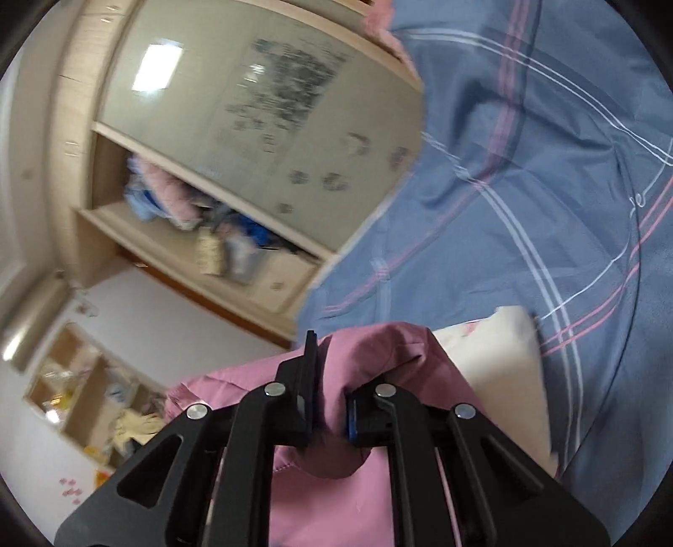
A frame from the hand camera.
In this photo, of the blue bedspread at pixel (525, 189) and point (537, 356), the one closer to the camera is point (537, 356).
The range from the camera to point (509, 93) is 24.3cm.
Point (437, 178) sits 54.1cm from the camera.
